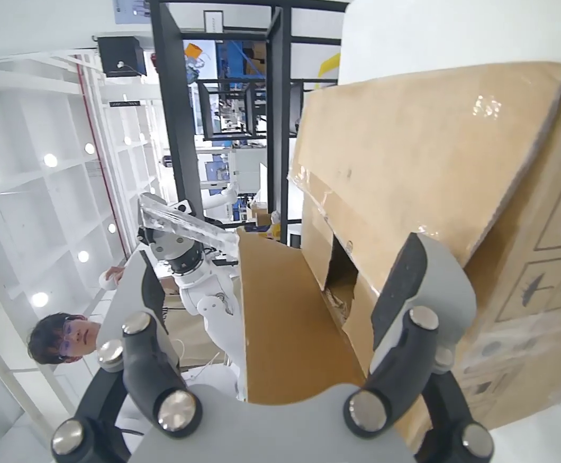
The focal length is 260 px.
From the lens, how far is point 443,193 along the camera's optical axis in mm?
111

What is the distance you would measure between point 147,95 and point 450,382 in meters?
5.510

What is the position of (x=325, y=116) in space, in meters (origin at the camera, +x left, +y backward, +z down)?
(-0.046, -0.264, -0.119)

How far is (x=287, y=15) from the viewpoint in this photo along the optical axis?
636 millimetres

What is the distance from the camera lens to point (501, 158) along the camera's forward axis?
0.085 metres

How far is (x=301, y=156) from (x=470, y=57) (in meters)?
0.221

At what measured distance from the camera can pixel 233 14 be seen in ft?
9.944

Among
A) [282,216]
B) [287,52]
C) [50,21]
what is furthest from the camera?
[50,21]

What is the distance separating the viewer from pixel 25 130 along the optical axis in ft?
11.367

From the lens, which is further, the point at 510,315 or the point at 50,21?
the point at 50,21

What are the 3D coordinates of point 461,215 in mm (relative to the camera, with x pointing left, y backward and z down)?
(-74, -102, -6)

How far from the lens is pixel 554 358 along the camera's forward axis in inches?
5.58

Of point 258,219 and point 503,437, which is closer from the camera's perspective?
point 503,437

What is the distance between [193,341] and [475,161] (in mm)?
908

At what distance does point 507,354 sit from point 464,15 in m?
0.343

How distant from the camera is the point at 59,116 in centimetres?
406.9

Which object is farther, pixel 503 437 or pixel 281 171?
pixel 281 171

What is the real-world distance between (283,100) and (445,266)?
731 millimetres

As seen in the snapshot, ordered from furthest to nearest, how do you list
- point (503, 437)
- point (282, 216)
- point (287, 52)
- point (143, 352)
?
point (282, 216) > point (287, 52) > point (503, 437) > point (143, 352)

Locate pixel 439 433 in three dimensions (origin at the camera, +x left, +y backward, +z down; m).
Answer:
(-0.043, -0.066, 0.055)

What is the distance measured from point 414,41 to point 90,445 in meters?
0.491

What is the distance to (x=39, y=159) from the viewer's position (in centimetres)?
372.9

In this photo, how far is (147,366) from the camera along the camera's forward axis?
0.068 meters
